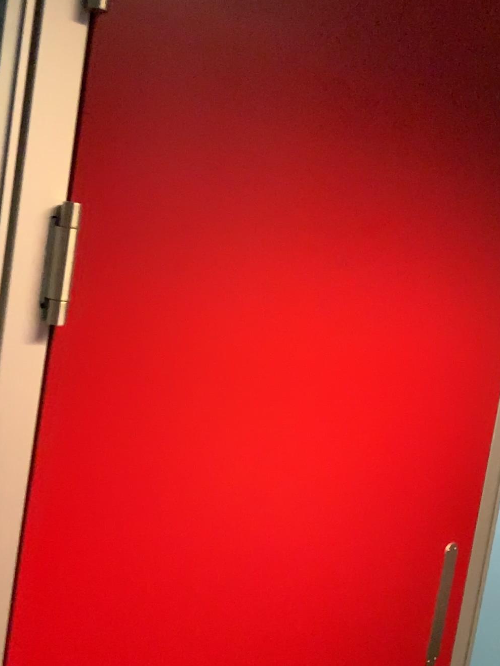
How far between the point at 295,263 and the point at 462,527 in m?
0.68

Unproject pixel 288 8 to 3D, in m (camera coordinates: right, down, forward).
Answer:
(0.04, -0.38, 0.94)

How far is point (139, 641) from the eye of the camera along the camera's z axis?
3.20 feet

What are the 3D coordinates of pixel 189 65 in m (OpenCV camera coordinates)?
(-0.06, -0.29, 0.86)

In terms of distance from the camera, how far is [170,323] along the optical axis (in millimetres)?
913

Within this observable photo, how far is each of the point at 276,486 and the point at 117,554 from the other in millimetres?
257

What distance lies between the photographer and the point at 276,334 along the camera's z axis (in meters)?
1.04

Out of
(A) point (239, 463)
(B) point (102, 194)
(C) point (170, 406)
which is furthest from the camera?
(A) point (239, 463)

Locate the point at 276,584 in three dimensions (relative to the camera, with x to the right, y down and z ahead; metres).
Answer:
(0.04, 0.35, 1.14)

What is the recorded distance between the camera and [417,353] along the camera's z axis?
127 centimetres

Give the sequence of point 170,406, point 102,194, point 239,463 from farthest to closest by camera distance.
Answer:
point 239,463 > point 170,406 > point 102,194

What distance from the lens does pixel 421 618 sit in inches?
56.3

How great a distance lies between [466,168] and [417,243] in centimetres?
16

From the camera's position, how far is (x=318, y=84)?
3.29 ft

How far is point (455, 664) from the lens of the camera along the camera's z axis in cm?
155

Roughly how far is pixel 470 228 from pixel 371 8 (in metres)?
0.42

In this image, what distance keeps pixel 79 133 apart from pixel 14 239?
0.12m

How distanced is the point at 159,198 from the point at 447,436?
2.44 feet

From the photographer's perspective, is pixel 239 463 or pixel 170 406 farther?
pixel 239 463

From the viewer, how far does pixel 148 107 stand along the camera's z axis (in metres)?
0.83

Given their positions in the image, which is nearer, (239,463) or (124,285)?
(124,285)

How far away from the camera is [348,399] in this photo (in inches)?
46.0

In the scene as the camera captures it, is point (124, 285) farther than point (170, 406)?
No
